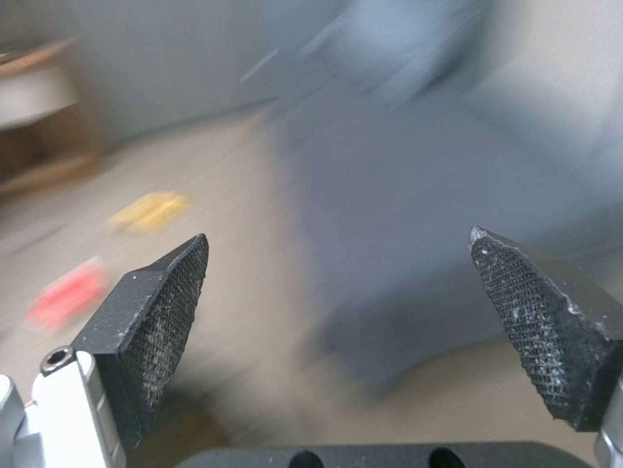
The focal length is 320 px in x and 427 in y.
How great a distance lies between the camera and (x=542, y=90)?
1.953 ft

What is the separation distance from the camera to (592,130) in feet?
1.746

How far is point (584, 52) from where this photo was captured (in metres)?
0.514

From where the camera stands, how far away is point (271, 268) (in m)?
0.656

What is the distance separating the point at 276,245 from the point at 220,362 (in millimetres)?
249

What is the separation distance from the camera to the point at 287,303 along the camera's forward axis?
0.593 m

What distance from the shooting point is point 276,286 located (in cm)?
62.4

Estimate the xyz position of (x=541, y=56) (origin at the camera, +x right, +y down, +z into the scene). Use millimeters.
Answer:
(427, -249, 583)

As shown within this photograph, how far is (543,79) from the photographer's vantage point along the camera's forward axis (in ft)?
1.931

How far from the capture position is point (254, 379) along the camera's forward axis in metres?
0.496

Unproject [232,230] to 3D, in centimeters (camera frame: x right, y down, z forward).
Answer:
(-19.5, -0.9, 77.0)

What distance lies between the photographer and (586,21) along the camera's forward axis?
1.644 ft

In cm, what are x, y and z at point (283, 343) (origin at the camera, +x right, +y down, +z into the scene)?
(-4.9, 13.8, 53.8)
